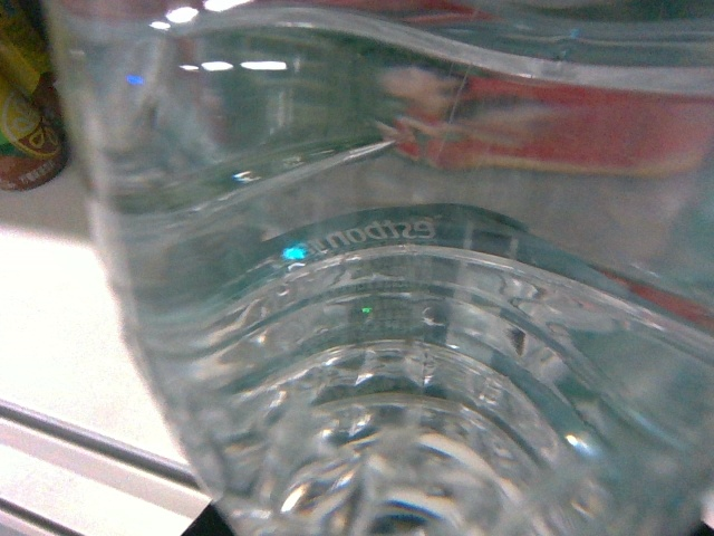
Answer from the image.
Q1. Checking: how far is the surface at x=115, y=413 from my camera right now (cm)? Format: JSON
A1. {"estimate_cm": 22.2}

Q2. The surface at x=90, y=385 and the surface at x=61, y=305: how much farther off is the second one (cm)? Format: JSON
A2. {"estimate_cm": 4.0}

Q3. Where along the depth axis is the surface at x=84, y=404, counting from the camera (cm)? Format: JSON
A3. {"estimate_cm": 22.7}

Q4. is the surface at x=104, y=392 closer than 15 centimeters to the camera
Format: JSON
A4. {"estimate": false}

Q5. Estimate, in the real 3D scene, the distance from the surface at x=61, y=305 to the surface at x=115, y=413. In cm, please. Format: JSON
A5. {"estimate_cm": 9.6}

